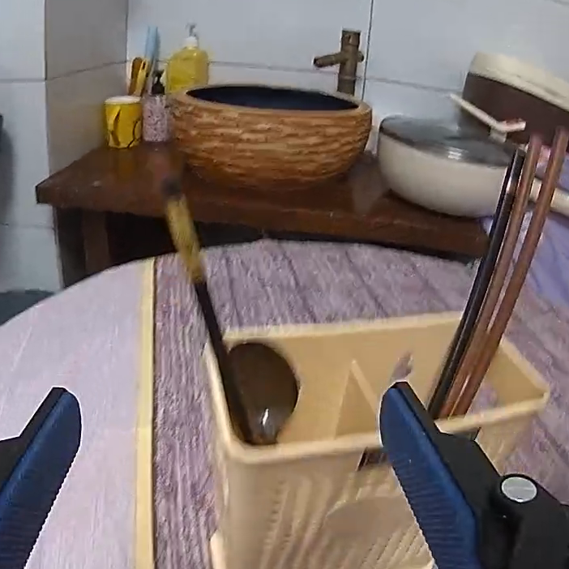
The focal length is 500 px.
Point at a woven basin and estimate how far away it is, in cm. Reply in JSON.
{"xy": [270, 135], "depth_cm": 77.3}
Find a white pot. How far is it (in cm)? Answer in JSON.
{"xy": [444, 164], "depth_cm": 72.8}
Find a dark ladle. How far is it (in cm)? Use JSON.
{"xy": [262, 391], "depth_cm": 21.9}
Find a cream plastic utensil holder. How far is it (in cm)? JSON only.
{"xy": [331, 516], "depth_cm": 18.3}
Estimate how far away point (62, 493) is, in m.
0.295
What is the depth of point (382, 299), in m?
0.546
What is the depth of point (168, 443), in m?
0.347
